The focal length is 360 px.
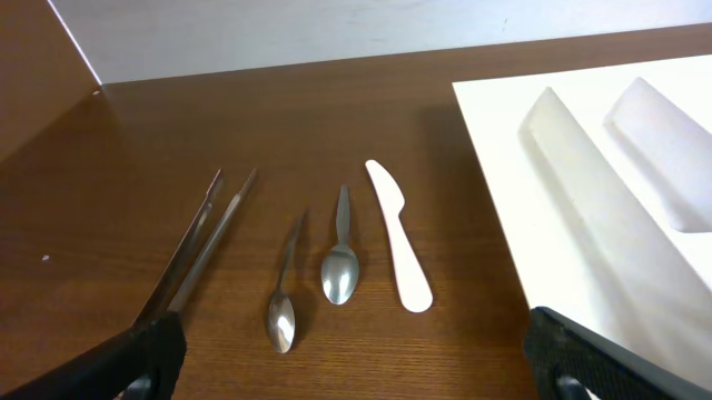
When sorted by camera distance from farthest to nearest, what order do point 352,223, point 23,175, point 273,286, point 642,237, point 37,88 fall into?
point 37,88, point 23,175, point 352,223, point 273,286, point 642,237

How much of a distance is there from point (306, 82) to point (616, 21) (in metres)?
0.467

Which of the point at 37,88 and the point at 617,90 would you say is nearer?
the point at 617,90

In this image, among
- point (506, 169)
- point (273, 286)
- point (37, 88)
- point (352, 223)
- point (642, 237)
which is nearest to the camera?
point (642, 237)

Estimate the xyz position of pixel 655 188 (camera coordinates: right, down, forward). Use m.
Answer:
(0.252, -0.011, 0.302)

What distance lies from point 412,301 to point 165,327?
0.193 metres

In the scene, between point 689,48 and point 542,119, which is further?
point 689,48

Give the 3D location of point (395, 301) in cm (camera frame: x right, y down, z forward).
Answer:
(2.7, 7.2, 25.8)

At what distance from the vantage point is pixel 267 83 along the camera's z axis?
55.7 centimetres

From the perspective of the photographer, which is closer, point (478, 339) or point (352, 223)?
point (478, 339)

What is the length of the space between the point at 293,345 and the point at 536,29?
1.843 ft

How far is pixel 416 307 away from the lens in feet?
0.828

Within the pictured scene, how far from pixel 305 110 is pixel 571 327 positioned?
1.456ft

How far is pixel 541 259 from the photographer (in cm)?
26.8

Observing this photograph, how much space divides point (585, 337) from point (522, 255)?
15.0 cm

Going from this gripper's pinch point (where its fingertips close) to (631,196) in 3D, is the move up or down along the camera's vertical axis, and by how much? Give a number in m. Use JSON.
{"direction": "up", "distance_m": 0.037}

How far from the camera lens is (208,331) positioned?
260 millimetres

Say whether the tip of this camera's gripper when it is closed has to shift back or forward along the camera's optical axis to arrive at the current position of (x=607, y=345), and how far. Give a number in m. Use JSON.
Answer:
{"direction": "back", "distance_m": 0.025}

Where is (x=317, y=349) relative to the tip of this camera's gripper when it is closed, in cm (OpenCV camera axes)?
(-2.6, 6.5, 14.5)

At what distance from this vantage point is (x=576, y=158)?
0.986 feet

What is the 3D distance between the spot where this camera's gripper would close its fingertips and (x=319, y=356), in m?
0.159

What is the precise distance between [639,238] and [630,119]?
7.09 inches

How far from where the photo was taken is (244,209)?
351mm

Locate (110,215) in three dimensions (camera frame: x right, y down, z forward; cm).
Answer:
(-25.7, 1.4, 37.2)

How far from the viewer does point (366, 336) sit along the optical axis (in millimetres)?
242

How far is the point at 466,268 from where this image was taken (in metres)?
0.271

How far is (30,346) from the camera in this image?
0.269 metres
